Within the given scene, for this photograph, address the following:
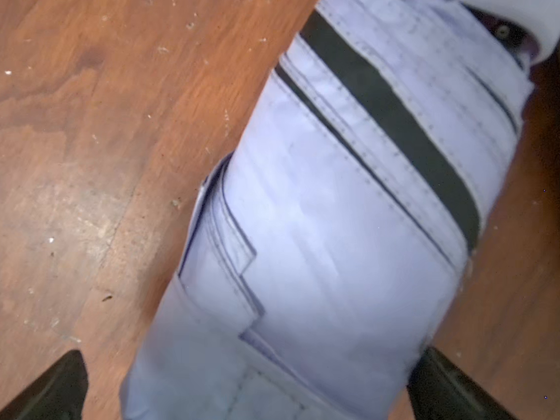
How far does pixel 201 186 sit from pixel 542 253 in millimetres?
113

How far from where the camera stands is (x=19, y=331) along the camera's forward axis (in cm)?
11.8

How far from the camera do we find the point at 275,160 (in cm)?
7.7

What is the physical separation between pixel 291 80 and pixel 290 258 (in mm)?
38

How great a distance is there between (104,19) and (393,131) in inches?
3.74

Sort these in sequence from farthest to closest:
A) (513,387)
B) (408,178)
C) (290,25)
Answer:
(513,387)
(290,25)
(408,178)

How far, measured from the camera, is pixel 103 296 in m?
0.116

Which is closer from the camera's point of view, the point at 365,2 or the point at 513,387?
the point at 365,2

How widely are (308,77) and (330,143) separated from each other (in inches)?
0.59

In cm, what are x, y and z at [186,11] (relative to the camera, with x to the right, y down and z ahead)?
(-3.0, -5.9, 10.0)

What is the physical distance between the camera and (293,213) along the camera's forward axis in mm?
76

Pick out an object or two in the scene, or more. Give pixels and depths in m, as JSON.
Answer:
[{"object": "lilac umbrella", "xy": [334, 196], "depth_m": 0.074}]

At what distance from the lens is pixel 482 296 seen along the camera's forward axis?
0.391ft

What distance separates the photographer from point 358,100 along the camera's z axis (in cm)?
7.3

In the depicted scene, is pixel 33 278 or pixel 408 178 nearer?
pixel 408 178

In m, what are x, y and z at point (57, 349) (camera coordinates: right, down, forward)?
(-0.081, 0.047, 0.119)

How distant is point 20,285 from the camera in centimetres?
11.5

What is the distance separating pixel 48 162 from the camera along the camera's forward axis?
0.107 metres
